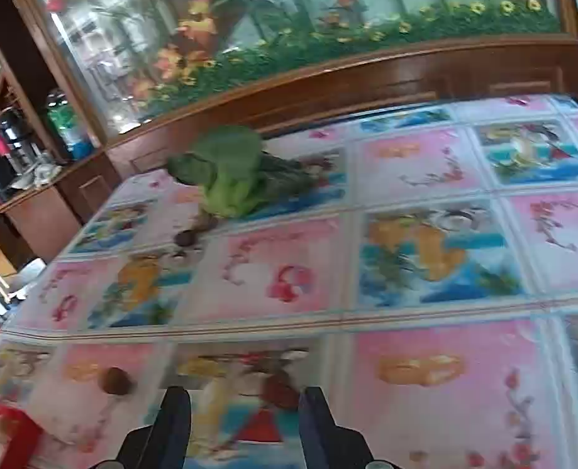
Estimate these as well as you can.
Prompt: If I'm looking through this camera, how far away is point (x=172, y=448)? Tell me briefly.
Response: From the viewpoint of this photo, point (x=172, y=448) is 8.2cm away.

Prompt: Compared with point (x=402, y=337), is point (x=339, y=41) farther from the camera? Write 1 for yes and 0 for no.
Response: 1

Prompt: Compared with point (x=35, y=102), is point (x=522, y=292) closer to the camera? Write 1 for yes and 0 for no.
Response: 1

Prompt: What's the 3D distance point (x=339, y=41) to point (x=522, y=292)? Tell me briefly.
Response: The distance from point (x=339, y=41) to point (x=522, y=292) is 113.1cm.

